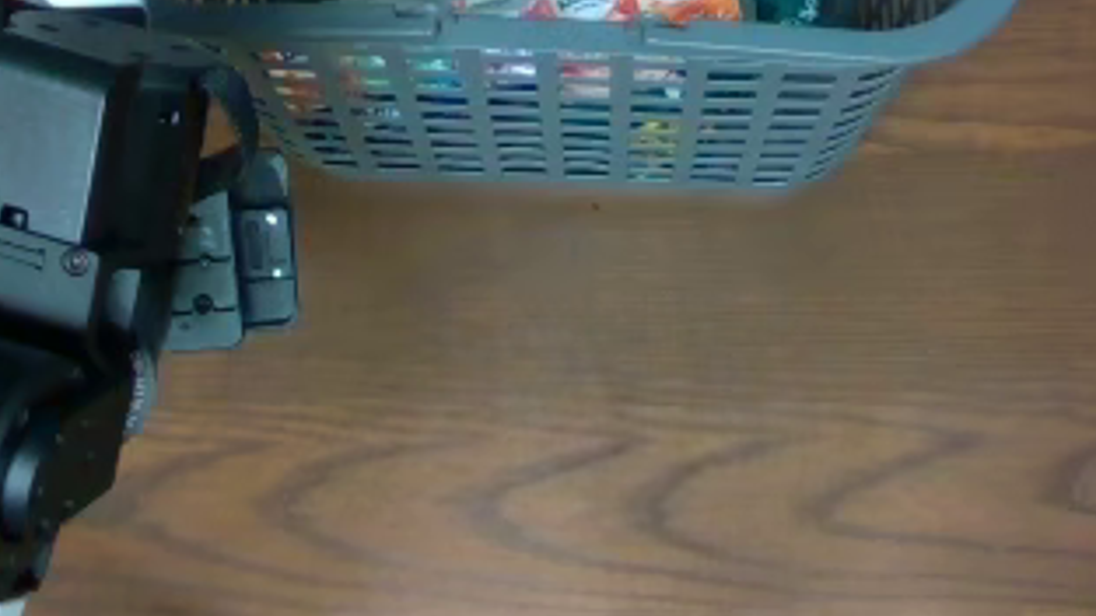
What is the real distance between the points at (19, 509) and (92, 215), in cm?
8.3
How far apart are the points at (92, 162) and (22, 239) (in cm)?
3.0
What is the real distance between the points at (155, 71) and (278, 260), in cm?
16.1
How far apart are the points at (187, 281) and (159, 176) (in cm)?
12.1
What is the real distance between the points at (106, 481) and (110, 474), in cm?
0.2
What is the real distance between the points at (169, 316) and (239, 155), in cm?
6.4
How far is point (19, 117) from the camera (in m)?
0.421
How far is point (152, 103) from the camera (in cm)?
44.0
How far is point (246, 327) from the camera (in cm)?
59.5
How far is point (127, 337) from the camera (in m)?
0.457
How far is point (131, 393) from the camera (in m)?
0.437
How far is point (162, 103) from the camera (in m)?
0.442
